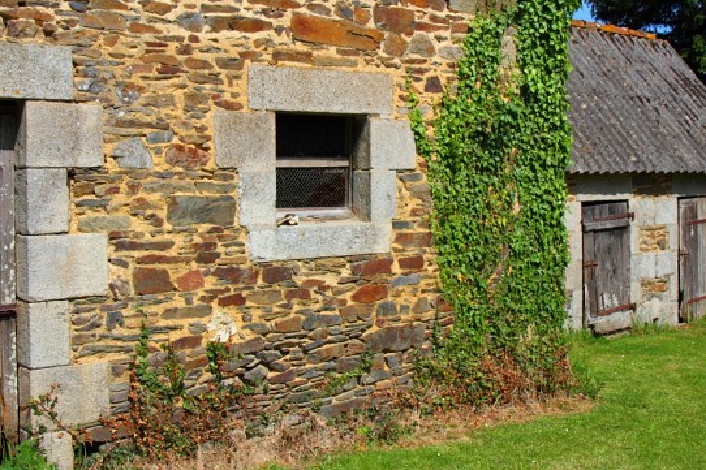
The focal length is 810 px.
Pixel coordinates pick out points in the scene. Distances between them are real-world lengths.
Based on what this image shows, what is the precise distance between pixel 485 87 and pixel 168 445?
3716 mm

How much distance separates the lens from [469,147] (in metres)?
6.71

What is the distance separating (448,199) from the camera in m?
6.65

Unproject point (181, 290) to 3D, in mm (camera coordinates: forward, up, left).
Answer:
(5600, -372, 1147)

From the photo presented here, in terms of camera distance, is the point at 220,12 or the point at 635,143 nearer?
the point at 220,12

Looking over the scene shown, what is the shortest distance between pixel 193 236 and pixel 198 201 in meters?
0.24

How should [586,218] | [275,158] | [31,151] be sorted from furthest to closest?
[586,218]
[275,158]
[31,151]

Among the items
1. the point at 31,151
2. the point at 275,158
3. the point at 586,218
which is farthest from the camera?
the point at 586,218

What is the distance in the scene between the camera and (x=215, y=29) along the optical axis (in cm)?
556

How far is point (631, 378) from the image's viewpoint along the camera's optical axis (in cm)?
846

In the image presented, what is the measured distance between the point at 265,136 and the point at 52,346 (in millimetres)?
1943

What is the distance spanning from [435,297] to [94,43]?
3281mm

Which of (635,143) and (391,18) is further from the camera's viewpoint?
(635,143)

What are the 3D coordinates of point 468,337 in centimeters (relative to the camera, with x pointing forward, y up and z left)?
(685, -87, -98)

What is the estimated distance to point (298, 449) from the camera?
590cm

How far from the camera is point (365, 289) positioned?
636cm

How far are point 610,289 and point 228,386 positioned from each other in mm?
6719

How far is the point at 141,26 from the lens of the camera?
532 centimetres

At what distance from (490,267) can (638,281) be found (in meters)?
5.31

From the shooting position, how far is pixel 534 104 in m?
6.98

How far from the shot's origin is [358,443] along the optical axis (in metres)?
6.16

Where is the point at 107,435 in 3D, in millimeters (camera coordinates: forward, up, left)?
(5409, -1275, 1558)

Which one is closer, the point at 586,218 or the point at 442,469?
the point at 442,469
